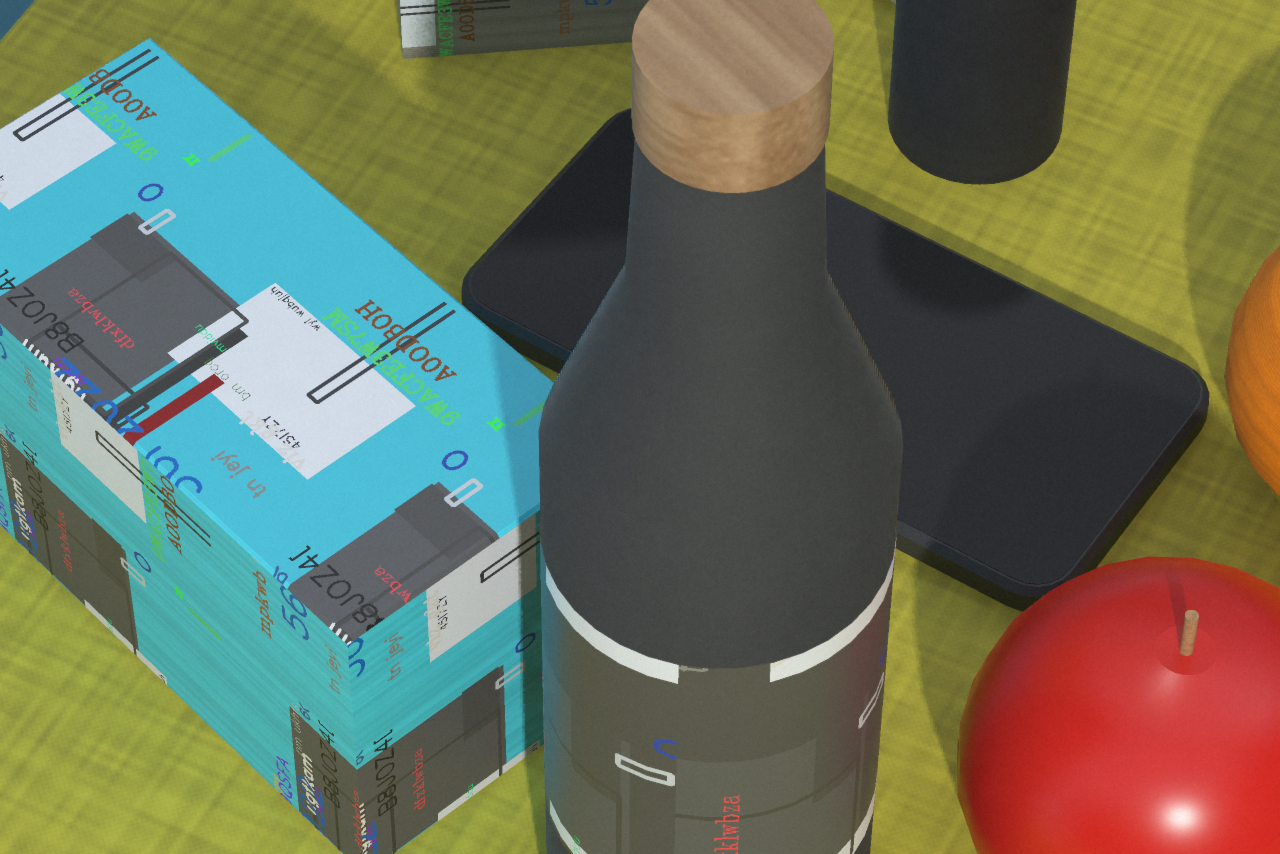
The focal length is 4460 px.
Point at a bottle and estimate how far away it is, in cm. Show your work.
Position in the image: (719, 476)
Edge pixels: (539, 427), (900, 427)
Apparent size = 900 - 539 = 361 px
Physical size ~ 5.9 cm
Depth = focal length * physical size / apparent size = 4460 * 5.9 / 361 = 72.9 cm
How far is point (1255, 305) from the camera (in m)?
0.872
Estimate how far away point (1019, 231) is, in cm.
94.8
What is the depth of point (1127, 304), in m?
0.936
